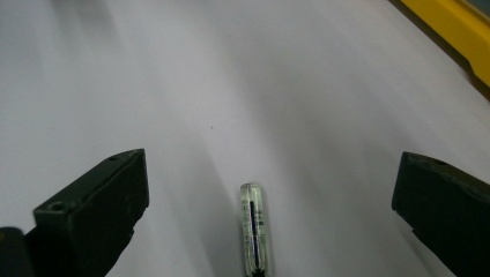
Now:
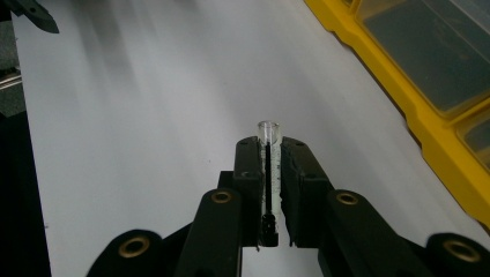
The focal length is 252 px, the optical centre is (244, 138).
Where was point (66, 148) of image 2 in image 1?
[21, 117]
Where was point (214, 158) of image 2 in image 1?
[218, 124]
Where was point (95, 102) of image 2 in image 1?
[63, 61]
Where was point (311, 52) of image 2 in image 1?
out of view
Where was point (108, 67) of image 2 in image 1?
[82, 22]
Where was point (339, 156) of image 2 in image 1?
[384, 116]
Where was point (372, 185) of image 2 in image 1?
[434, 150]
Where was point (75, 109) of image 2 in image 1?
[37, 70]
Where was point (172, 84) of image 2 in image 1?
[163, 39]
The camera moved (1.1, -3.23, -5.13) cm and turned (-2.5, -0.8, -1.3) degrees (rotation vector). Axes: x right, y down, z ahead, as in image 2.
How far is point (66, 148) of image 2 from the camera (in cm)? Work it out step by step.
Same point in image 1: (21, 117)
Lens distortion: small
With the camera's turn undone = (21, 117) rotated by (2.5, 0.8, 1.3) degrees = (27, 101)
Disparity in y = 101 - 148 = -47 px
Pixels from centre = 101 - 138 = -37 px
Depth = (focal length * move down - pixels from centre * move ahead) / disparity = (252 * (-3.23) - (-37) * (-5.13)) / (-47) = (-813.96 - 189.81) / (-47) = -1003.77 / (-47) = 21.4 cm
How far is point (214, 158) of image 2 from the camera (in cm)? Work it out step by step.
Same point in image 1: (218, 124)
Lens distortion: small
With the camera's turn undone = (218, 124) rotated by (2.5, 0.8, 1.3) degrees = (222, 112)
Disparity in y = 112 - 158 = -46 px
Pixels from centre = 112 - 138 = -26 px
Depth = (focal length * move down - pixels from centre * move ahead) / disparity = (252 * (-3.23) - (-26) * (-5.13)) / (-46) = (-813.96 - 133.38) / (-46) = -947.34 / (-46) = 20.6 cm
